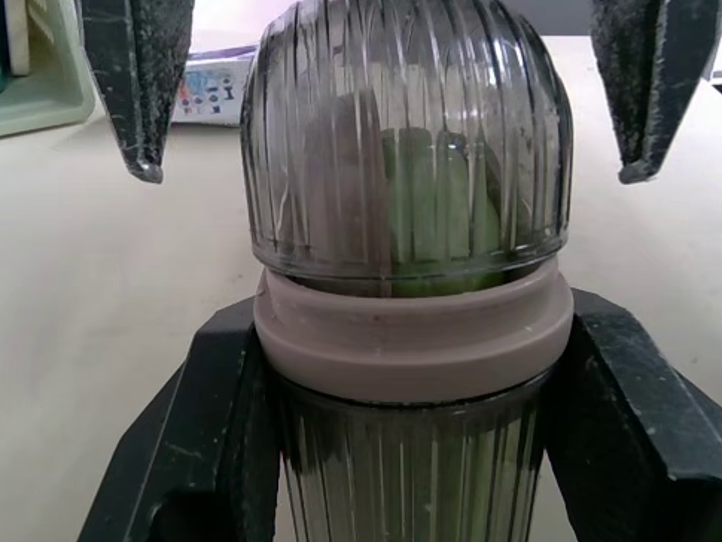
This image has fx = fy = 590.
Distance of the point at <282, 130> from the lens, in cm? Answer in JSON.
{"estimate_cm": 6.5}

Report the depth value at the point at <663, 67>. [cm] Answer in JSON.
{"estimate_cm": 7.2}

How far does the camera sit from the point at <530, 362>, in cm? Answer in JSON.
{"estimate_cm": 6.7}

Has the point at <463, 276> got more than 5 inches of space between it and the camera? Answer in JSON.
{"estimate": false}

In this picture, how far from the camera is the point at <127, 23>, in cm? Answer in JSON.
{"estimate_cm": 7.4}

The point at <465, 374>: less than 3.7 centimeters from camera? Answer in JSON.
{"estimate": false}

